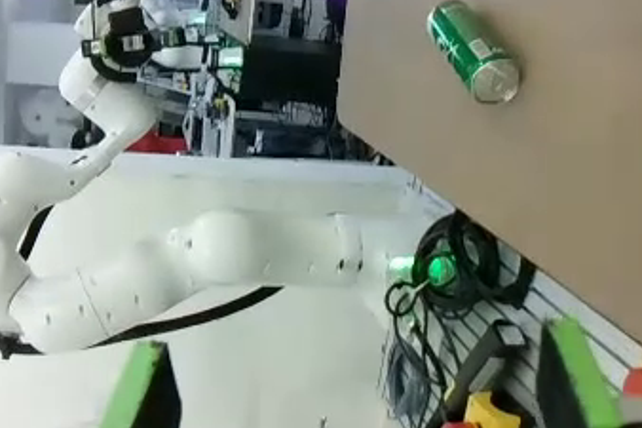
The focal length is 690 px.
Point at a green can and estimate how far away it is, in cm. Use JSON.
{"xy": [458, 31], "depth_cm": 65.8}
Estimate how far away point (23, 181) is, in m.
0.976
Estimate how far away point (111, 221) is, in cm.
187.4
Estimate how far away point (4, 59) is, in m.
5.643
